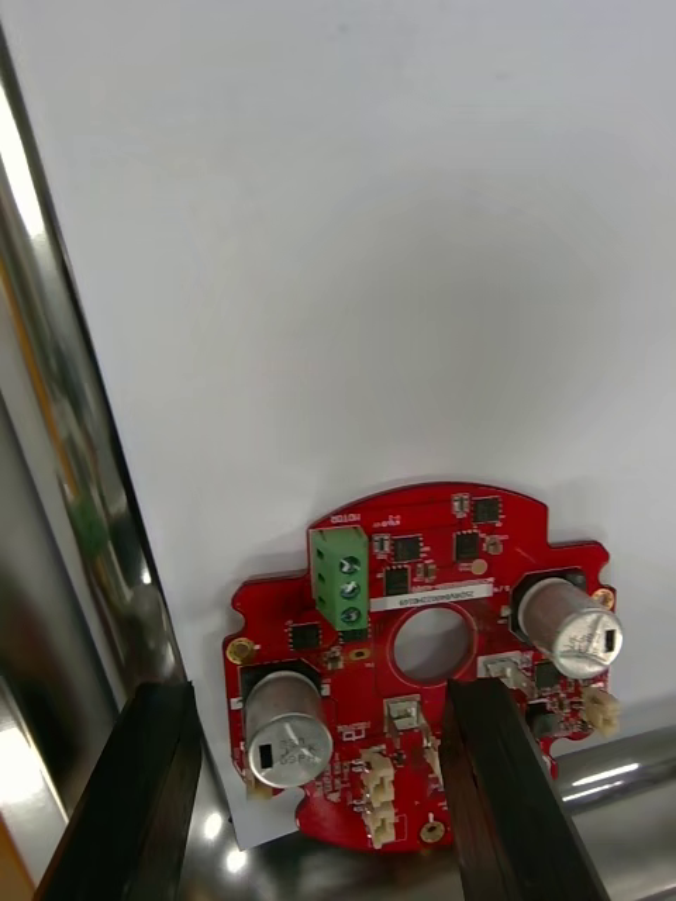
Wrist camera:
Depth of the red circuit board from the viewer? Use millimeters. 120
